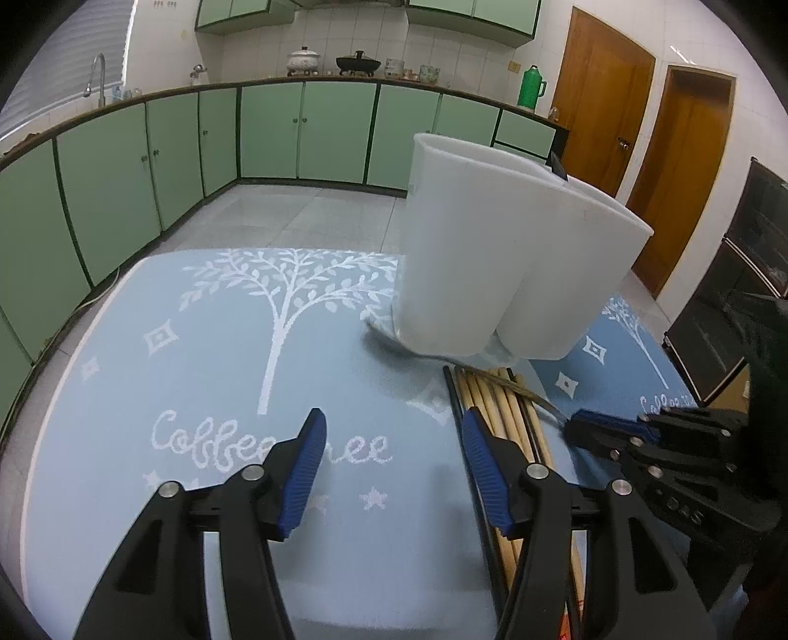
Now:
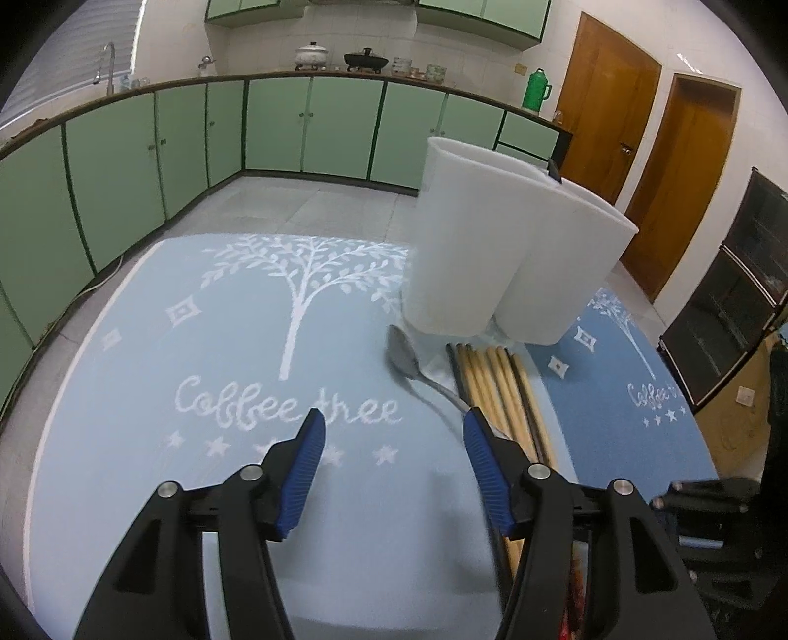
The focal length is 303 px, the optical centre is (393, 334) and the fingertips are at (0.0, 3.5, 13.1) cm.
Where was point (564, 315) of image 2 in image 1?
[573, 328]
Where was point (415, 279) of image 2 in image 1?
[406, 294]
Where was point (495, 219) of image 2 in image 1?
[495, 228]
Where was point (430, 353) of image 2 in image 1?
[425, 378]
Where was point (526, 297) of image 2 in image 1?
[532, 309]
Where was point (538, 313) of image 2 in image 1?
[544, 328]
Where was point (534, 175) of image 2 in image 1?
[537, 173]
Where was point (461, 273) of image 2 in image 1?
[457, 290]
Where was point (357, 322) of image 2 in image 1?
[344, 343]
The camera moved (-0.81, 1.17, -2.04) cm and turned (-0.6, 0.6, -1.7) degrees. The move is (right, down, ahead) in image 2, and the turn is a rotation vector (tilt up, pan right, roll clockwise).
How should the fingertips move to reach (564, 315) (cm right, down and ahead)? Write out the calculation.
Same point in image 1: (573, 328)
Lens distortion: too large to triangulate
Depth ≈ 20.3 cm
Right of the camera ≈ 12.9 cm
Down from the camera ≈ -1.4 cm
Offset = (right, down, depth) - fingertips = (12.9, -1.4, 20.3) - (0.0, 3.5, 13.1) = (12.9, -4.9, 7.2) cm
Would the fingertips close on that exact spot? no
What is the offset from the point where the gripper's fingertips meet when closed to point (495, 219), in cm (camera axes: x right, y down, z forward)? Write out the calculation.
Same point in image 1: (495, 228)
Lens distortion: small
With the camera's turn undone = (495, 228) rotated by (0.6, -0.6, 1.7) degrees = (495, 228)
Shift in y = 228 - 219 = 9 px, too small to triangulate
Depth ≈ 14.3 cm
Right of the camera ≈ 5.3 cm
Down from the camera ≈ -6.0 cm
Offset = (right, down, depth) - fingertips = (5.3, -6.0, 14.3) - (0.0, 3.5, 13.1) = (5.3, -9.5, 1.2) cm
Would the fingertips close on that exact spot? no
